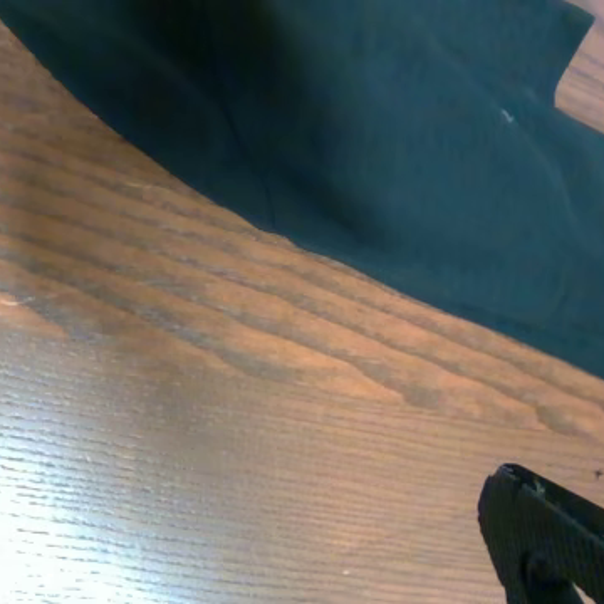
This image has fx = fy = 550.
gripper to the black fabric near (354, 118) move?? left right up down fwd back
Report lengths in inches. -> right 2.4 inches, then up 1.5 inches, then forward 7.9 inches
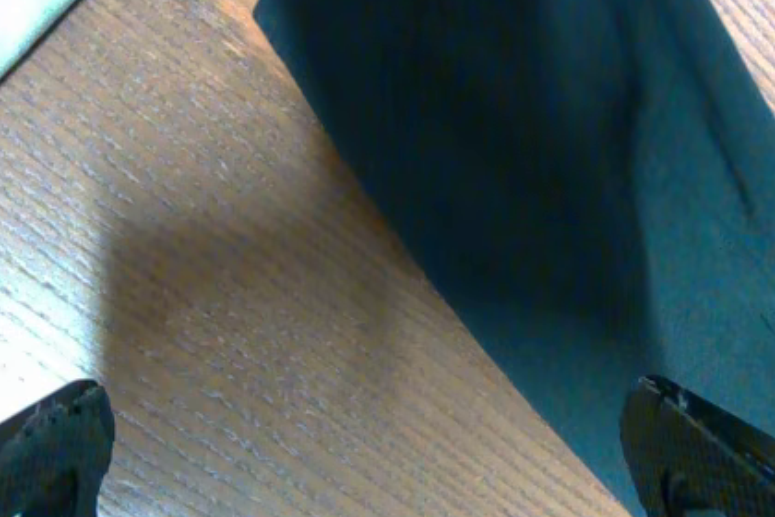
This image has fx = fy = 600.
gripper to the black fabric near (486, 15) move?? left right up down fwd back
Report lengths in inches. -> right 1.3 inches, then up 1.7 inches, then forward 4.1 inches
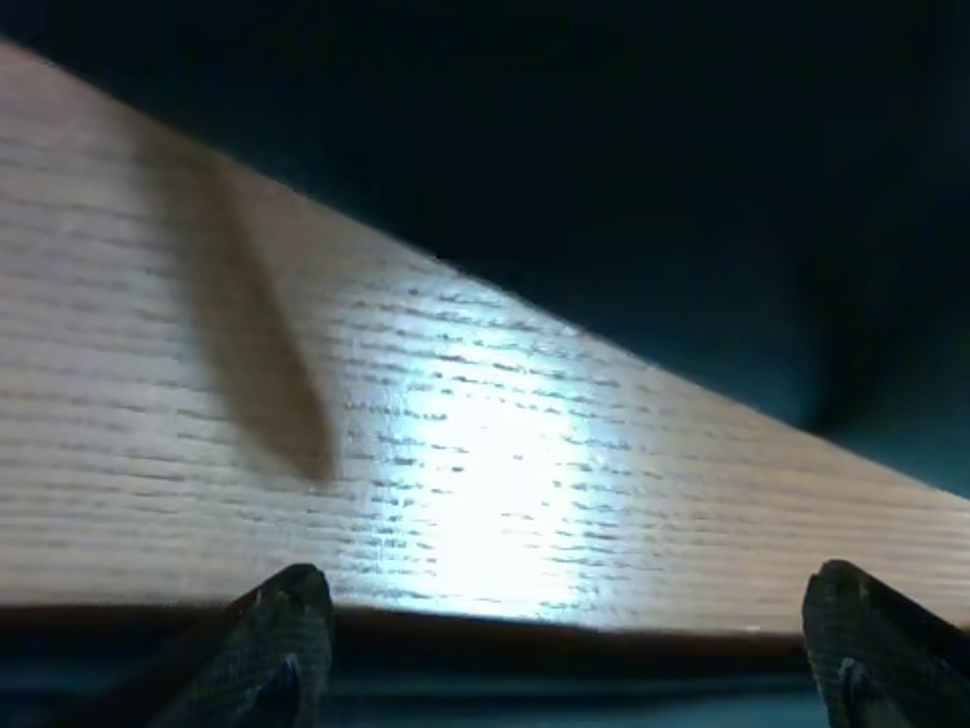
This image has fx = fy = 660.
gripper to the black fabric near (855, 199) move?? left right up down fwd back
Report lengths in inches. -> right 1.7 inches, then up 2.0 inches, then forward 1.1 inches
